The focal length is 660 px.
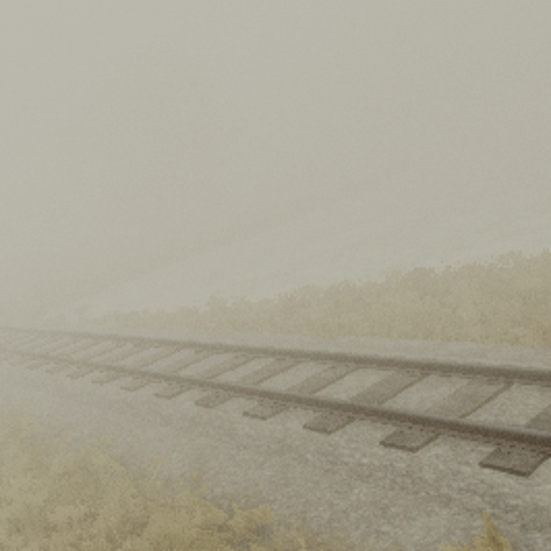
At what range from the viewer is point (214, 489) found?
26.0ft

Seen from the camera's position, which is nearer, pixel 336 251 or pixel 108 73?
pixel 336 251

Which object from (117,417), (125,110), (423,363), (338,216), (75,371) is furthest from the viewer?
(125,110)

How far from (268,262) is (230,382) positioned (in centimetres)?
2140

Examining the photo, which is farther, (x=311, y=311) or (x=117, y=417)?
(x=311, y=311)

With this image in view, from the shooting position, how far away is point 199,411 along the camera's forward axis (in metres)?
10.1

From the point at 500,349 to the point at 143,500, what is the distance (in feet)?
19.1

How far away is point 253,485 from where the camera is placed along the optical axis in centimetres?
771

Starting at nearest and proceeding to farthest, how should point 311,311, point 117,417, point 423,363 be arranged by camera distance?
point 423,363 → point 117,417 → point 311,311

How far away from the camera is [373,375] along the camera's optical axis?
10.1 m

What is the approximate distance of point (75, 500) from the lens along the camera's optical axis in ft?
27.3

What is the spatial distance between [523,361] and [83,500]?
21.5 ft

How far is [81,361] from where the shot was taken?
14239 mm

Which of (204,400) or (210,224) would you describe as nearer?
(204,400)

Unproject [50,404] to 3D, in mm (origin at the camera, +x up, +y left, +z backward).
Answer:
(-2644, 4577, -12758)

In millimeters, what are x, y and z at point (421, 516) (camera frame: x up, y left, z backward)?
(-2314, -1344, -6416)

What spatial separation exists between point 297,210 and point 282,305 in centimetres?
2996

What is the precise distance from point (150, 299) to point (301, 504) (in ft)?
71.1

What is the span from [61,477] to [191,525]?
312cm

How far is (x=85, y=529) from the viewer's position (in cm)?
780
